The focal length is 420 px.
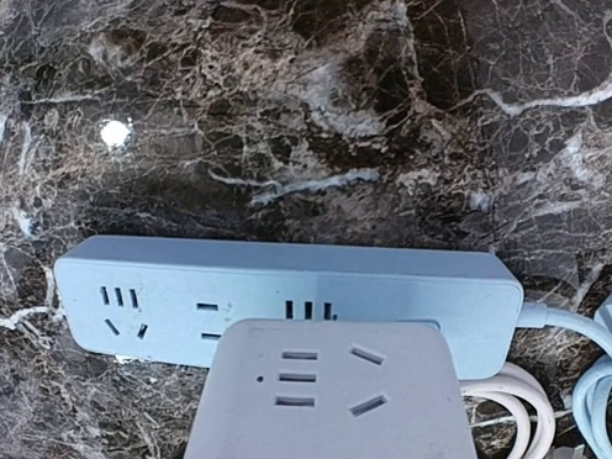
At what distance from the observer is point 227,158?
0.150 metres

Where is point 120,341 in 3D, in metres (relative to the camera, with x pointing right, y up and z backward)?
(-0.074, -0.043, -0.153)

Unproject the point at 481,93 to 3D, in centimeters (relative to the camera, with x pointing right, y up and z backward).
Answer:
(6.0, 4.8, -13.2)

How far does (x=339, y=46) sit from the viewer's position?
0.132m

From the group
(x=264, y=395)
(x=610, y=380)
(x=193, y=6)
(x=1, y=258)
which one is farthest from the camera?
(x=1, y=258)

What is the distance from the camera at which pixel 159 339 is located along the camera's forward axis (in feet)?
0.492

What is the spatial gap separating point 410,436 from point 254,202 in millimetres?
105

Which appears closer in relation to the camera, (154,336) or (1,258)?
(154,336)

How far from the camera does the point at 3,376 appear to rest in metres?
0.213

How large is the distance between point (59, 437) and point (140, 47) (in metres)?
0.248

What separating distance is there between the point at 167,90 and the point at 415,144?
0.296ft

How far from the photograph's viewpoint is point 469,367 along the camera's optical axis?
0.467ft

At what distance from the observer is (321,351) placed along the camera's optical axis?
0.293 ft

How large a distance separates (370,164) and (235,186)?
50mm

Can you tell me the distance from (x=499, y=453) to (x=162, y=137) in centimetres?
14.7

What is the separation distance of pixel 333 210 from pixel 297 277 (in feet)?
0.106

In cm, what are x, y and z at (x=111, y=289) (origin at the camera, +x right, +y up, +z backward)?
(-7.2, -2.1, -14.3)

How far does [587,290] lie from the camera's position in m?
0.155

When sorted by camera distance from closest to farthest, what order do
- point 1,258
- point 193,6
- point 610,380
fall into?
point 193,6
point 610,380
point 1,258

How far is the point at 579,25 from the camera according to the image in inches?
4.64

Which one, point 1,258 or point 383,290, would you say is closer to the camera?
point 383,290

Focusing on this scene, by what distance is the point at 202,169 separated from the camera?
0.152 meters

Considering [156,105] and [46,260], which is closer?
[156,105]
